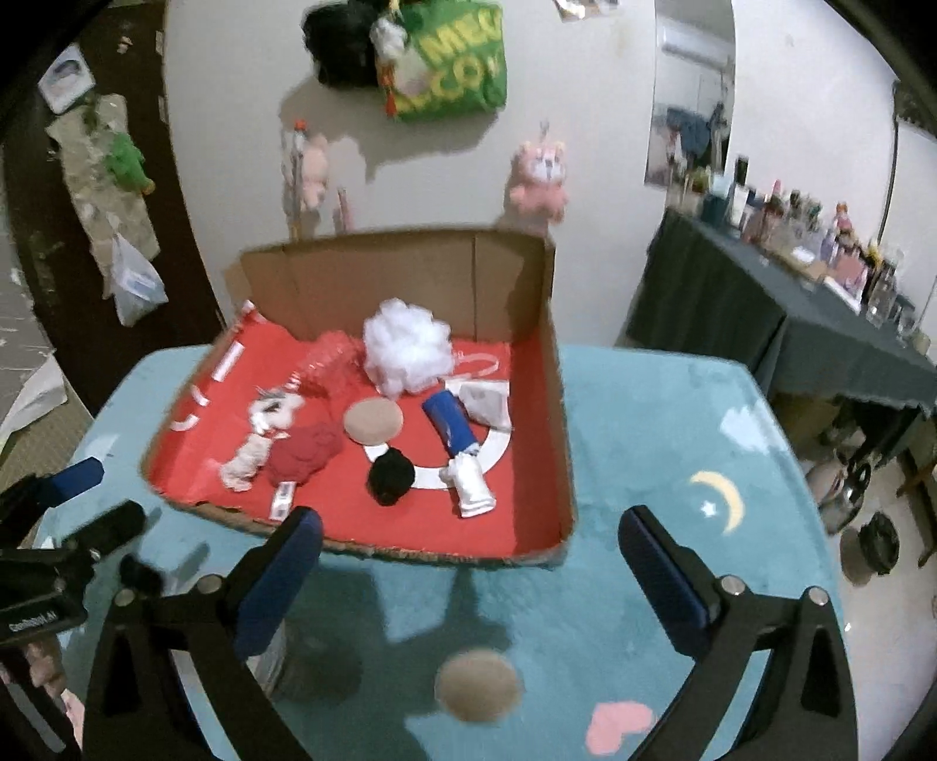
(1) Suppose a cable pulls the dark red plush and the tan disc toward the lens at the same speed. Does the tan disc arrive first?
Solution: Yes.
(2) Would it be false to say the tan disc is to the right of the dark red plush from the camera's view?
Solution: No.
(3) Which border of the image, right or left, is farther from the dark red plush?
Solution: Right.
